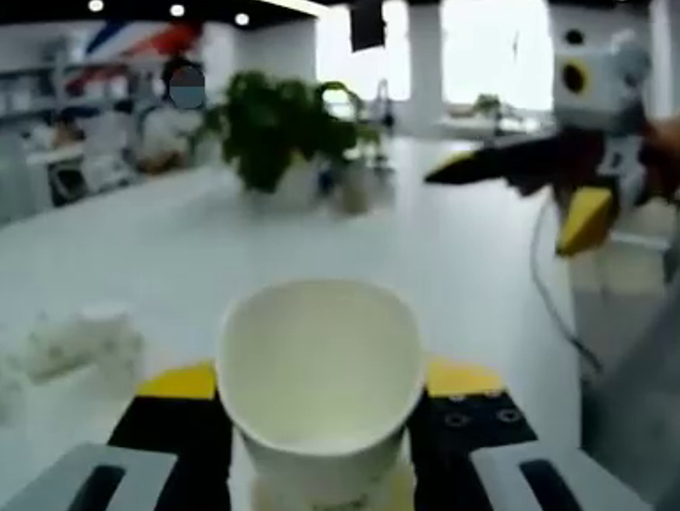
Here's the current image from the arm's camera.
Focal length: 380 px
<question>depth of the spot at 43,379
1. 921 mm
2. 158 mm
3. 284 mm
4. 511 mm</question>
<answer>3</answer>
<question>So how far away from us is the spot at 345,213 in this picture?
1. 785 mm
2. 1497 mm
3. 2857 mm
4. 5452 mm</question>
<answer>1</answer>
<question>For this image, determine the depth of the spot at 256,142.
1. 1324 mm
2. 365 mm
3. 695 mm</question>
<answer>3</answer>
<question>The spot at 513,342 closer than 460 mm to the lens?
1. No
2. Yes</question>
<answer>2</answer>
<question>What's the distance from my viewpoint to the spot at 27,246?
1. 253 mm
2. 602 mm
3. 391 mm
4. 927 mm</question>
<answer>2</answer>
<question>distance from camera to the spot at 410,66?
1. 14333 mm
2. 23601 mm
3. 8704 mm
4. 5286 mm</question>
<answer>4</answer>
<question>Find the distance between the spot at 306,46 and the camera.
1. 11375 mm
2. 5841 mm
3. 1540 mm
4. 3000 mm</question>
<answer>2</answer>
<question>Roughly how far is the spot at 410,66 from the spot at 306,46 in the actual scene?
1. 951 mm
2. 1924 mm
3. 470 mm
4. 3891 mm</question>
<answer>2</answer>
